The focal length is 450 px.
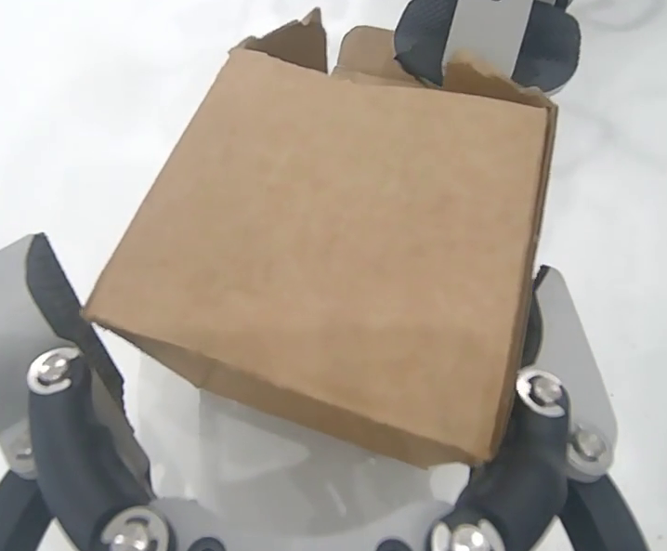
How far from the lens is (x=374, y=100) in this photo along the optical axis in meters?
0.100

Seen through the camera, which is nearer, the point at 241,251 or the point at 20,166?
the point at 241,251

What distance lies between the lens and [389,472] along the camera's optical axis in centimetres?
14.3

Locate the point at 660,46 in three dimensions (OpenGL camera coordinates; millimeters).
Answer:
(169, 117, -223)

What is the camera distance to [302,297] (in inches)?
3.22

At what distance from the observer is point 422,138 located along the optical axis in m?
0.096

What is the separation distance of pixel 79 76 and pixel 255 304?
0.221 metres

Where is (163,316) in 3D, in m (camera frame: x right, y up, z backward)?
(-0.032, -0.008, -0.082)

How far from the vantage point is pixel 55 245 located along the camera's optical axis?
183 mm

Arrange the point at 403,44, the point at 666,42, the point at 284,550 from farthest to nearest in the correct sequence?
1. the point at 666,42
2. the point at 403,44
3. the point at 284,550

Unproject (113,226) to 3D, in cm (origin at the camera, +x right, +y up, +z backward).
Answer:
(-9.5, 2.1, -18.5)

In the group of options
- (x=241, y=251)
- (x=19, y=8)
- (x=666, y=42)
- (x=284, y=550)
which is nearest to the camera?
(x=284, y=550)

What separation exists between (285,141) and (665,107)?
0.674 feet

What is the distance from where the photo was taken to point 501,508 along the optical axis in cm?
6.9

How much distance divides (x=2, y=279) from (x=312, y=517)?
0.109 meters

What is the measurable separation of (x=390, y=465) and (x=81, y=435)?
0.099 metres

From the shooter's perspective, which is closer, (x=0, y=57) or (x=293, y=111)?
(x=293, y=111)

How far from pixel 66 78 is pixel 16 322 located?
20.1 centimetres

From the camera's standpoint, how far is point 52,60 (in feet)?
0.756

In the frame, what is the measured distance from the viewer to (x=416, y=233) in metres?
0.087

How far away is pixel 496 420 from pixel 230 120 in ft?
0.268

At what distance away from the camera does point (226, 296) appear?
0.081m

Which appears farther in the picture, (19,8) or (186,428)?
(19,8)
